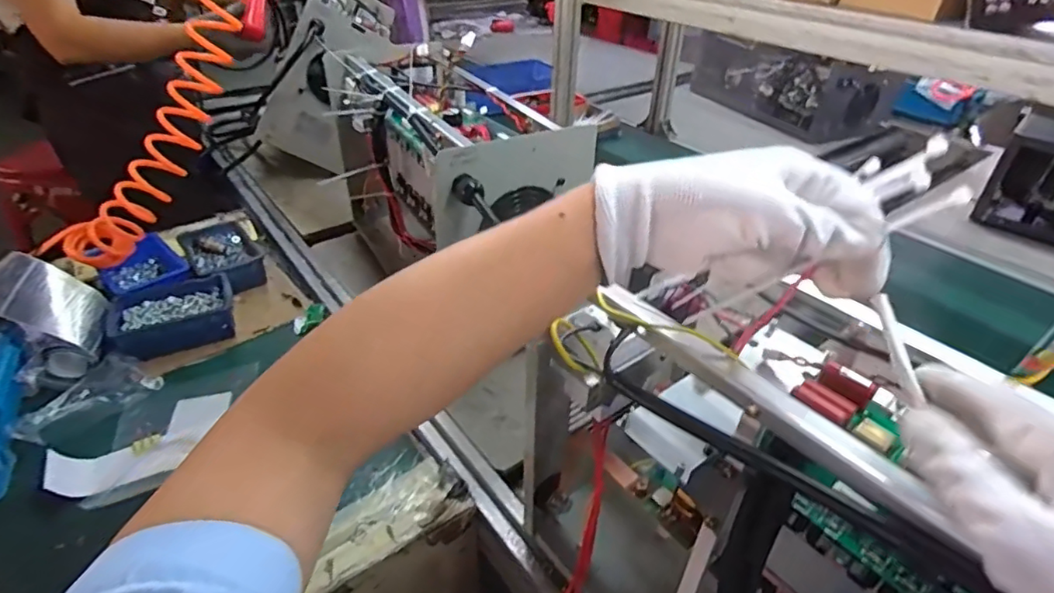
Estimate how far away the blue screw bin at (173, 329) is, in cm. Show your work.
Edge pixels: (103, 336), (233, 303)
Physical span ≈ 18.4 cm
Span in pixels = √((233 - 103)² + (336 - 303)²) = 134 px
Focal length ≈ 560 px
Depth = focal length · physical span / span in pixels = 560 · 18.4 / 134 = 76.9 cm
